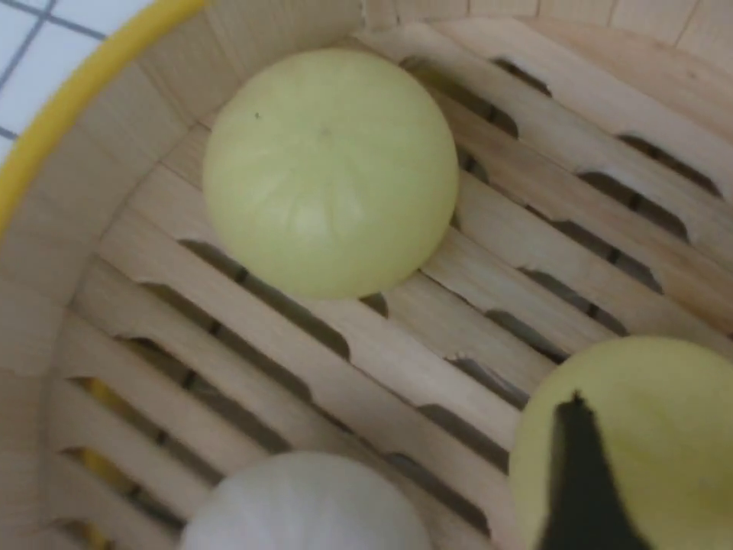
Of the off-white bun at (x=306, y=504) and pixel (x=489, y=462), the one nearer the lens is the off-white bun at (x=306, y=504).
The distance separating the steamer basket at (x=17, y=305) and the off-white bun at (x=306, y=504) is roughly 8 cm.
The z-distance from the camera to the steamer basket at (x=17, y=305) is 16 cm.
